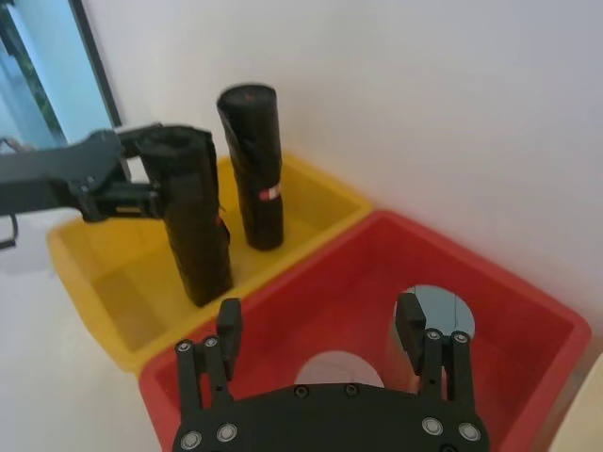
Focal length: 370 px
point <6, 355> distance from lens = 30.7 cm
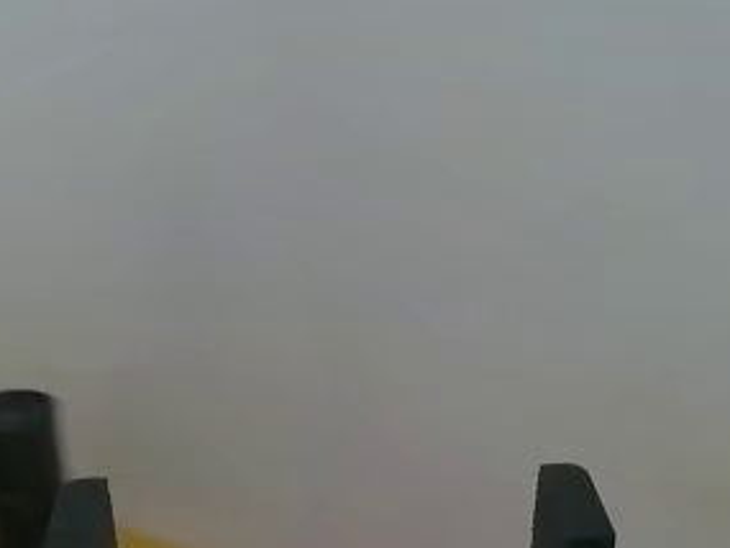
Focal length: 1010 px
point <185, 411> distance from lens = 50.6 cm
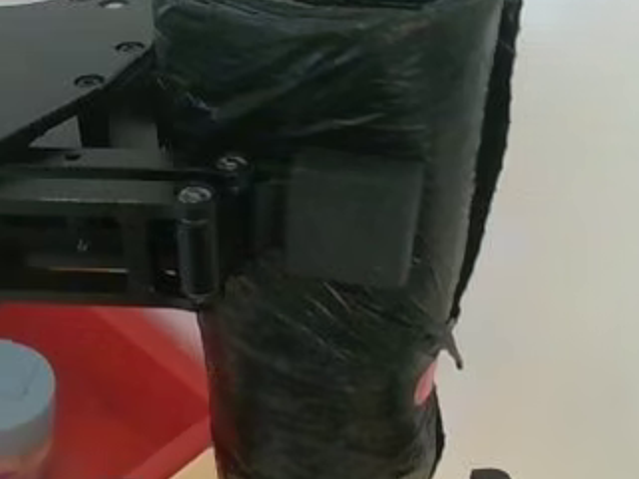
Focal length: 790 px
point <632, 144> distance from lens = 24.7 cm
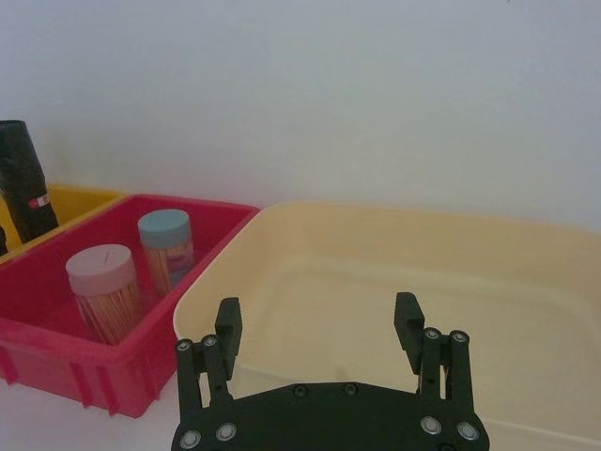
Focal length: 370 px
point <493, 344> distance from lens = 31.8 cm
